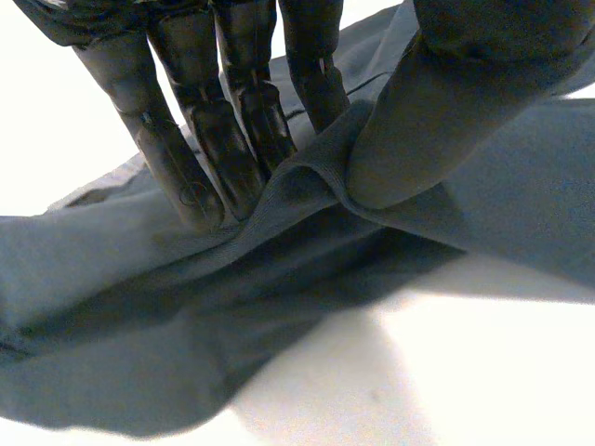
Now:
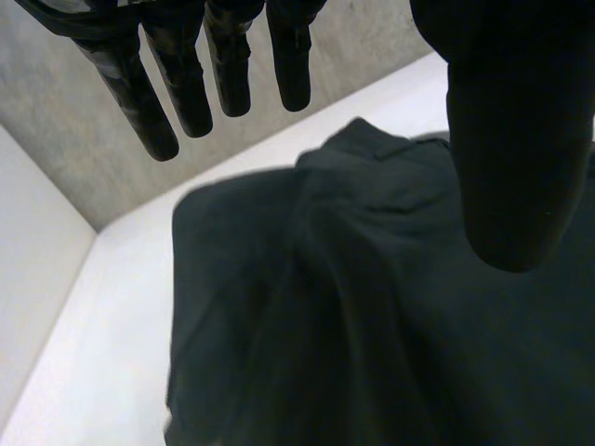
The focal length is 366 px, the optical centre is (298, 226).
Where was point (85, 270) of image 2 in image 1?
out of view
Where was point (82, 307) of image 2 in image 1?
out of view
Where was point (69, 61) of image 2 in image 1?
out of view
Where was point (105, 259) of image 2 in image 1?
out of view
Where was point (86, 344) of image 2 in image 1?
out of view
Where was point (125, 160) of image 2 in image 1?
out of view
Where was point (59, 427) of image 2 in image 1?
out of view
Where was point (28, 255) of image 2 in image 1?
out of view
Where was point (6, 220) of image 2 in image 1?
out of view
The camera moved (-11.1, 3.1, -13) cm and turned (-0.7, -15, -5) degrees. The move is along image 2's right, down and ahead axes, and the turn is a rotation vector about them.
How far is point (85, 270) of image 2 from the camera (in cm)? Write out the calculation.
Match in image 1: out of view, so can't triangulate
Depth ≈ 61.1 cm
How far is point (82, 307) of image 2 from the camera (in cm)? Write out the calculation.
Match in image 1: out of view, so can't triangulate
Depth ≈ 51.6 cm
